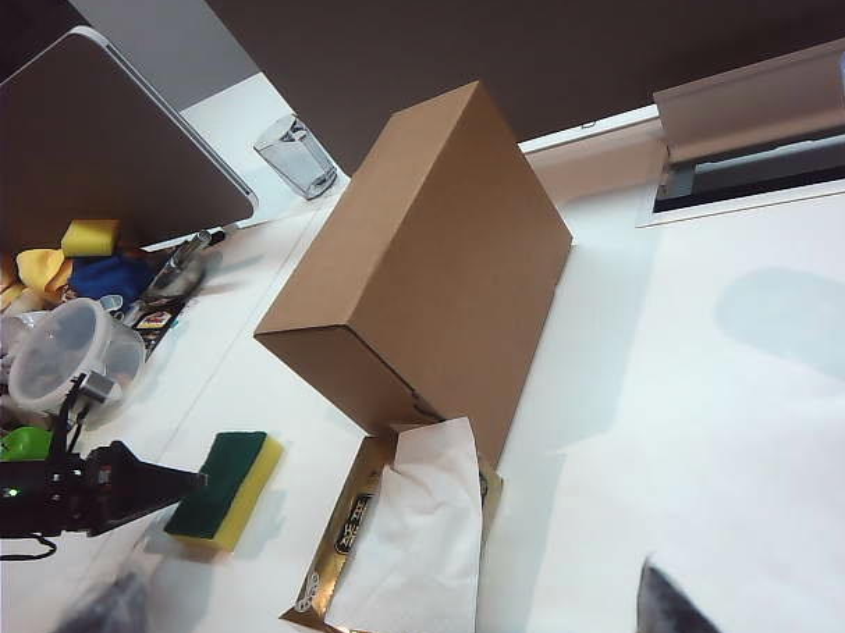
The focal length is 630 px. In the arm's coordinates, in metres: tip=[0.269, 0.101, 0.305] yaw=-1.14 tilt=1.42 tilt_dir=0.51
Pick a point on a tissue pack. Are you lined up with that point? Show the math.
Tissue pack: pixel (376, 454)
Spot straight below the gripper: below the picture
Gap right in the picture: about -0.174 m
Gap up in the picture: about 0.228 m
Picture right, in the arm's axes = (cos(yaw), sin(yaw)) = (cos(-1.14), sin(-1.14)) = (0.418, -0.909)
Picture up, in the arm's axes = (-sin(yaw), cos(yaw)) = (0.909, 0.418)
Move = gap right * picture right + gap up * picture up = -0.174 * (0.418, -0.909) + 0.228 * (0.909, 0.418) = (0.135, 0.253) m
New position = tip + move = (0.269, 0.101) + (0.135, 0.253) = (0.404, 0.354) m
Length of the move = sqrt(0.135^2 + 0.253^2) = 0.287 m
Lined up (within 0.02 m)? 0.287 >= 0.02, so no
